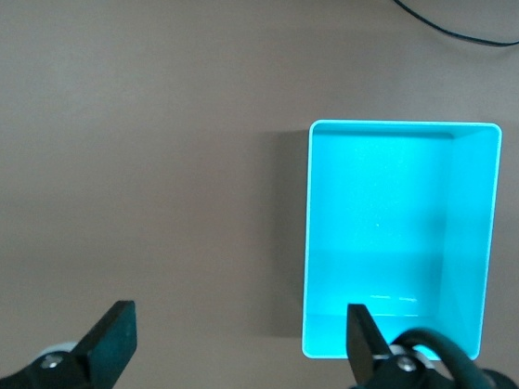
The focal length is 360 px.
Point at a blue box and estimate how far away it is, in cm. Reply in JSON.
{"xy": [402, 192], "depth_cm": 55.6}
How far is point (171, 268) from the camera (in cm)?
57.7
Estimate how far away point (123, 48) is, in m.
0.536
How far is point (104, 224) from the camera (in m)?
0.569
